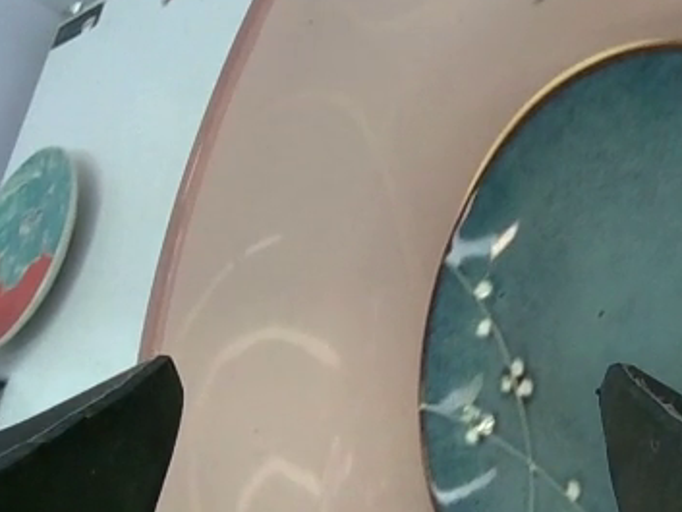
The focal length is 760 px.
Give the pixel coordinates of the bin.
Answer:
[327, 302]

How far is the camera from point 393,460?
0.37 m

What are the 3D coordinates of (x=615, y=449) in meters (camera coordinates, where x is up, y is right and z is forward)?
(-0.036, 0.051, 0.134)

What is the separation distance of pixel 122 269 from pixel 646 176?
48.6 cm

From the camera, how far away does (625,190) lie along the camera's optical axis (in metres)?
0.25

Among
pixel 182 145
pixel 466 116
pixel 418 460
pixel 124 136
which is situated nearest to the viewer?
pixel 418 460

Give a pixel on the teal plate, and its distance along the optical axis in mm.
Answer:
[673,319], 227 mm

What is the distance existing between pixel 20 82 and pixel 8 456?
98.7cm

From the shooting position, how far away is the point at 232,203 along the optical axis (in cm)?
29.3

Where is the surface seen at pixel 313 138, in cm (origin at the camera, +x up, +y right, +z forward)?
(4.8, -1.0, 31.6)

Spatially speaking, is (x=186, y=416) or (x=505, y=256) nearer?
(x=186, y=416)

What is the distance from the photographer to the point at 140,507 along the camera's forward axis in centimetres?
13.1

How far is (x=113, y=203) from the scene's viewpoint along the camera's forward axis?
697 millimetres

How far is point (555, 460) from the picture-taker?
0.882 ft

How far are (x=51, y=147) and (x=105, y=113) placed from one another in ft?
0.20

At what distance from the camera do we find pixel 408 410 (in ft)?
1.24

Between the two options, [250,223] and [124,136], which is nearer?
[250,223]

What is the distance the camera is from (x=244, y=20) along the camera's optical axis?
30.7 cm

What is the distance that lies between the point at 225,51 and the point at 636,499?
601mm
